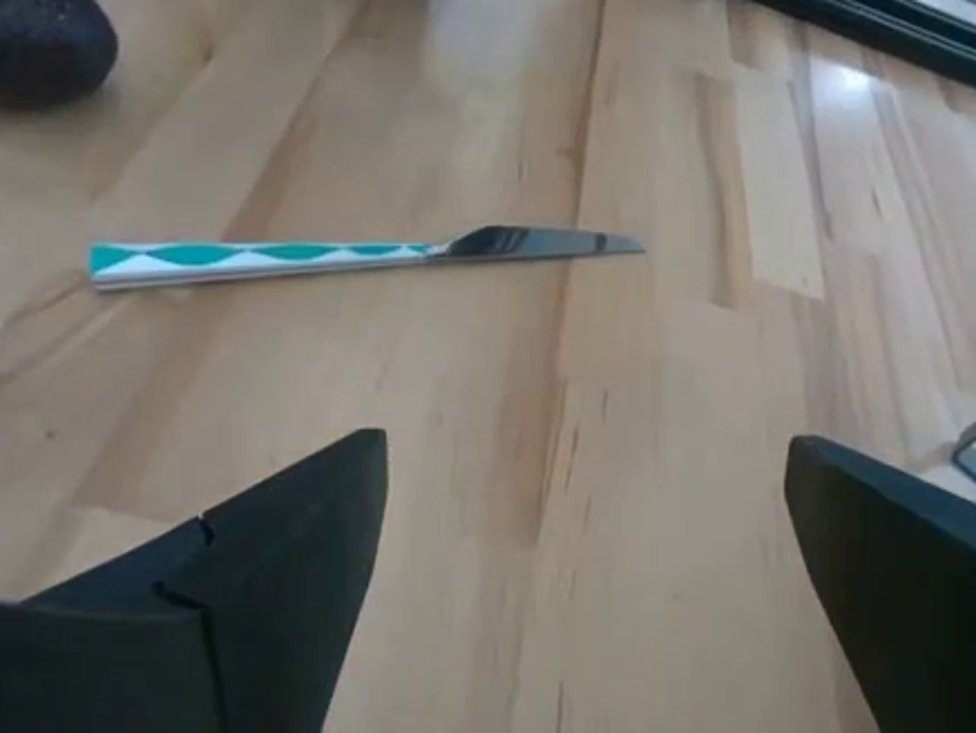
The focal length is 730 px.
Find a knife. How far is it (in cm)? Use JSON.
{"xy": [177, 262], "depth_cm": 25.5}
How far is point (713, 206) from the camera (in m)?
0.383
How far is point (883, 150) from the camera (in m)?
0.476
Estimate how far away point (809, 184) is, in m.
0.422
